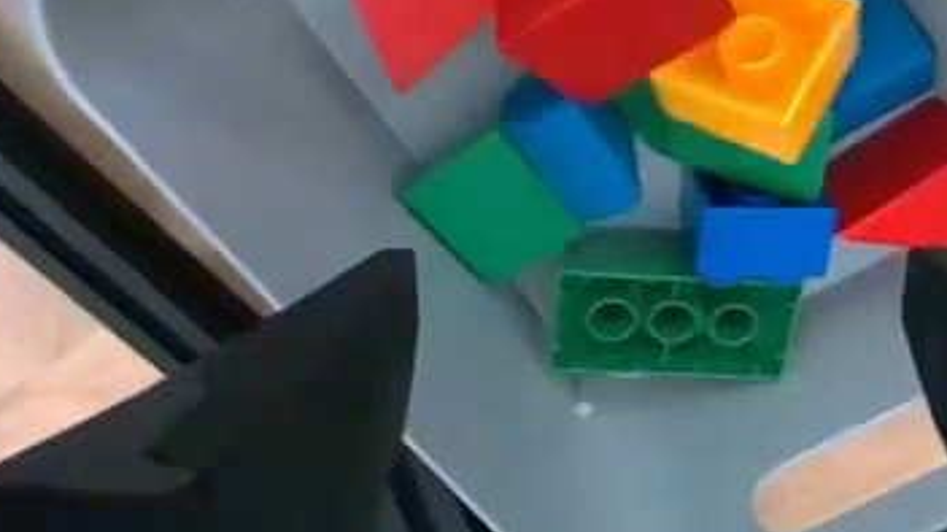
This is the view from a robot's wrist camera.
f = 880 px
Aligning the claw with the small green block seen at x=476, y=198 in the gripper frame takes 0.03 m left and 0.03 m down.
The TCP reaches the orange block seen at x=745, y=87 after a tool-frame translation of 0.02 m right, 0.00 m up and 0.07 m forward.
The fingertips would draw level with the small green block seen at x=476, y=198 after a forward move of 0.09 m.
